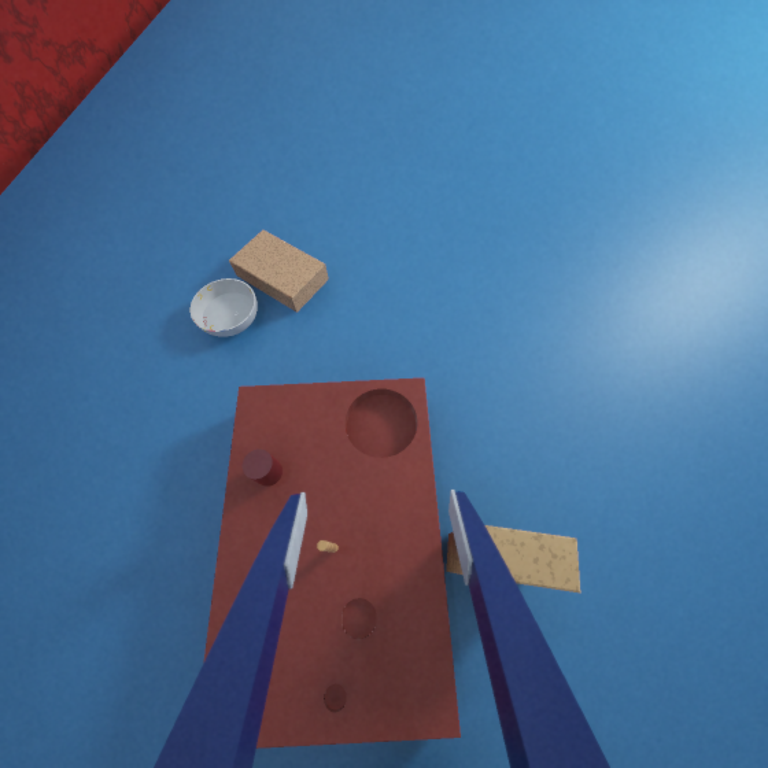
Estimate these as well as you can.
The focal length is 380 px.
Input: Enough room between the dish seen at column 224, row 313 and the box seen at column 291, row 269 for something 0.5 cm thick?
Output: yep
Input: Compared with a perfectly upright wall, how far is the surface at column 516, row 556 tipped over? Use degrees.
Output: 90 deg
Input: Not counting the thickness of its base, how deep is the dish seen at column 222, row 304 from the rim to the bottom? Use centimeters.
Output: 1.2 cm
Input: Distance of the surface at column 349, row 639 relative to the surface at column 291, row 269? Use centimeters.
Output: 25.4 cm
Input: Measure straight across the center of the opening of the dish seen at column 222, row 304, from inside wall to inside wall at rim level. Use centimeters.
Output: 4.9 cm
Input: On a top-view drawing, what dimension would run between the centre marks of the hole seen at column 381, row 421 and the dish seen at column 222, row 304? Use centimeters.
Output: 16.2 cm
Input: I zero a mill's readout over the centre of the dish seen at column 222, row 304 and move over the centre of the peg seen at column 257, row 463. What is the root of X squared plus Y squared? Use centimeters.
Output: 14.7 cm
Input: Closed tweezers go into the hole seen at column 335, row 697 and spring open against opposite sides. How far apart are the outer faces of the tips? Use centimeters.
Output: 1.1 cm
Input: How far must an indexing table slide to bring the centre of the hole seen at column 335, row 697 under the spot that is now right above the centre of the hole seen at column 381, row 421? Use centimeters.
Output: 13.8 cm
